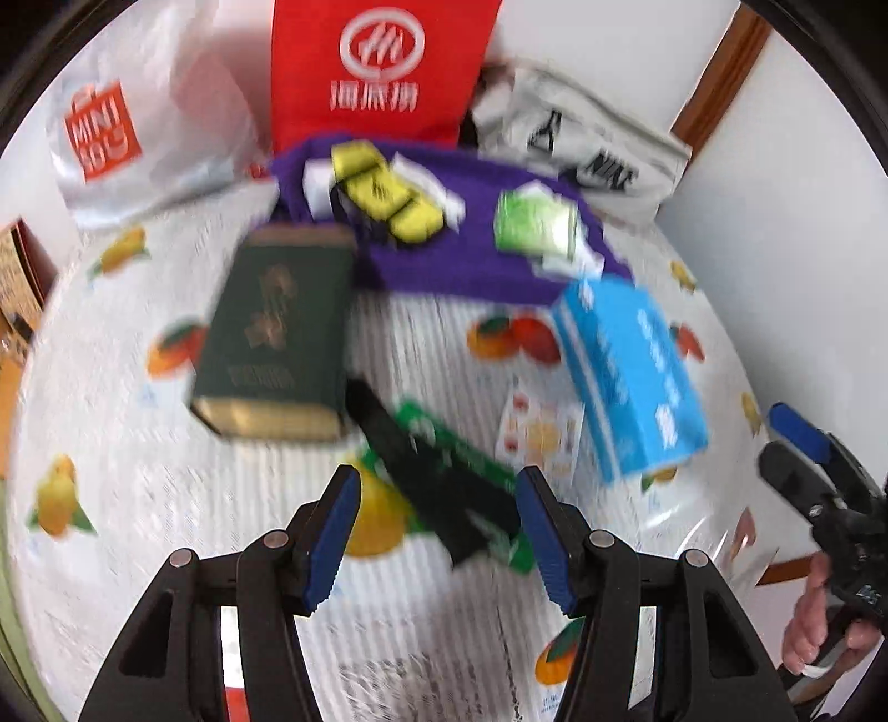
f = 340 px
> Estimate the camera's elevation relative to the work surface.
It's 20.0 centimeters up.
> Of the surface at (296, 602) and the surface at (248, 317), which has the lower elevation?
It's the surface at (248, 317).
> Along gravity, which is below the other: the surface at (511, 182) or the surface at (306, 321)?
The surface at (511, 182) is lower.
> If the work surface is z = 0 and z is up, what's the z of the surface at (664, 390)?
It's 5.8 centimeters up.
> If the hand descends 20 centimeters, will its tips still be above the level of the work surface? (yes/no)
No.
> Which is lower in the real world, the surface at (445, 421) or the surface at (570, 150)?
The surface at (445, 421) is lower.
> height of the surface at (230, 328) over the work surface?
Its height is 6.2 centimeters.
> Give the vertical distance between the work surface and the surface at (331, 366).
It's 6.0 centimeters up.
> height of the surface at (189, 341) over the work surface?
Its height is 0.0 centimeters.
